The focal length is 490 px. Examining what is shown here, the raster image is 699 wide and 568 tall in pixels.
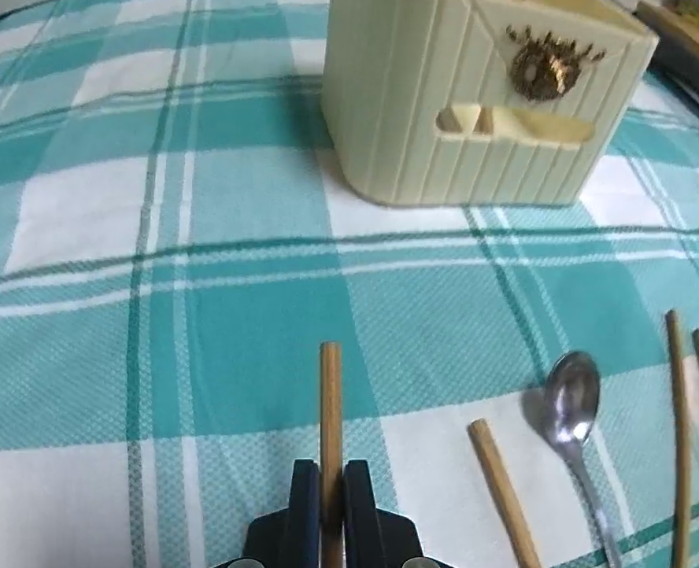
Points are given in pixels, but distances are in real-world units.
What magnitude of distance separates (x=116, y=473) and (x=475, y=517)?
137 millimetres

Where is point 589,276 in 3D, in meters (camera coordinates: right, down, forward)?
(0.135, -0.008, 0.251)

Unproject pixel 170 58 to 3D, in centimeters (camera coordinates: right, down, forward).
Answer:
(-14.6, -19.5, 36.0)

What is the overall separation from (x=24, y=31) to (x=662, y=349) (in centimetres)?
67.1

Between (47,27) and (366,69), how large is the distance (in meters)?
0.445

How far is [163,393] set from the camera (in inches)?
7.07

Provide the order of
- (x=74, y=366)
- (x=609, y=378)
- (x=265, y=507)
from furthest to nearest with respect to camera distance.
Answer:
(x=609, y=378), (x=74, y=366), (x=265, y=507)

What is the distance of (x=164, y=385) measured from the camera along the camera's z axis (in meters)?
0.182

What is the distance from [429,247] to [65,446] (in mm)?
193

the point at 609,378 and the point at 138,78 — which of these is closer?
the point at 609,378

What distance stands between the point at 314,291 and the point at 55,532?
5.94 inches

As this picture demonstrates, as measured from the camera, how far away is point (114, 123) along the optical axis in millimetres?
294

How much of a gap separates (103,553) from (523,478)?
0.538ft

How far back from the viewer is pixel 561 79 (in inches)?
7.95

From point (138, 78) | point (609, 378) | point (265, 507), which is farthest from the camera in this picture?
point (138, 78)

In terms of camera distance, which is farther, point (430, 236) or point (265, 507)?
point (430, 236)

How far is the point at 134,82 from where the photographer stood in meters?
0.332

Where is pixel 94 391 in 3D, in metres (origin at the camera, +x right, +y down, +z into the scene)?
(-0.105, 0.042, 0.176)

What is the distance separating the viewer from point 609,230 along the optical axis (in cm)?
28.1

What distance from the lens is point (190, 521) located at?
15.0 centimetres

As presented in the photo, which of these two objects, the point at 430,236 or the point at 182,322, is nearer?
the point at 182,322

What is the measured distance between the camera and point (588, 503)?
0.168 metres

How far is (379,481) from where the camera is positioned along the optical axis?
0.169 metres
